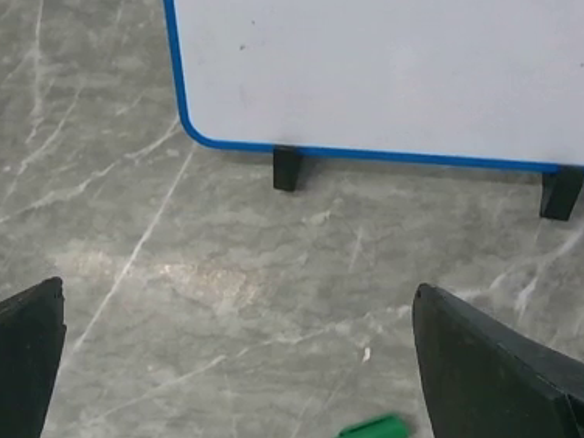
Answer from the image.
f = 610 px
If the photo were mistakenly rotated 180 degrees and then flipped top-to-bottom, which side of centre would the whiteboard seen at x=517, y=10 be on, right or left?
left

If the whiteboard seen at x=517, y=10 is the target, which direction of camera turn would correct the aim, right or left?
right

